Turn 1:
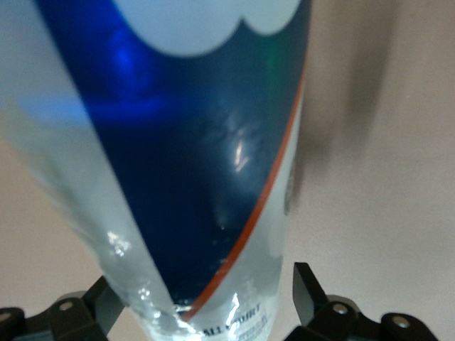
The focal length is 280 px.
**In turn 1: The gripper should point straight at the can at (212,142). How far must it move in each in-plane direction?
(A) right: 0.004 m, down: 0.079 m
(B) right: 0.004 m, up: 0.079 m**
B

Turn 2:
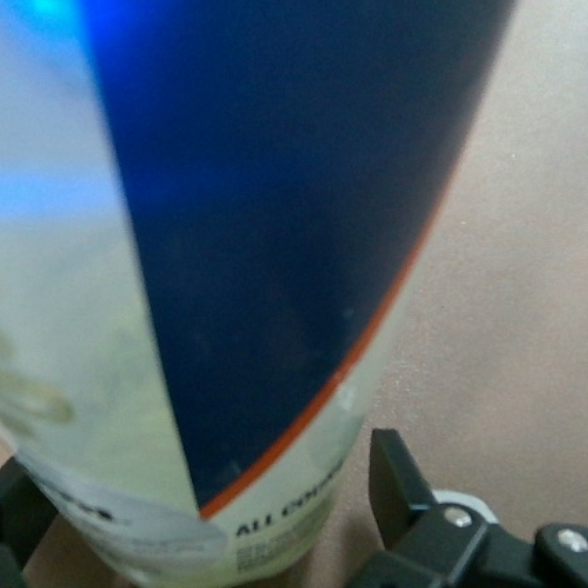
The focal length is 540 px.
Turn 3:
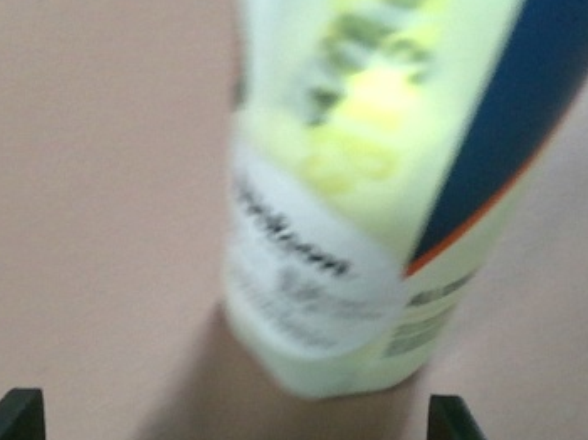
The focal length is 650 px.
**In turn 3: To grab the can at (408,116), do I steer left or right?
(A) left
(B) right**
B

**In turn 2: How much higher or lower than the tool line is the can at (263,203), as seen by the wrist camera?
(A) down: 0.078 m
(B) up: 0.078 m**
B

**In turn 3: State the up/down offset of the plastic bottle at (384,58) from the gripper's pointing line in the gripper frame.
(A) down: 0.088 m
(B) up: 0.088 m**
B

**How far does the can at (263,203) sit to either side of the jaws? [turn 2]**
Right: 0.012 m

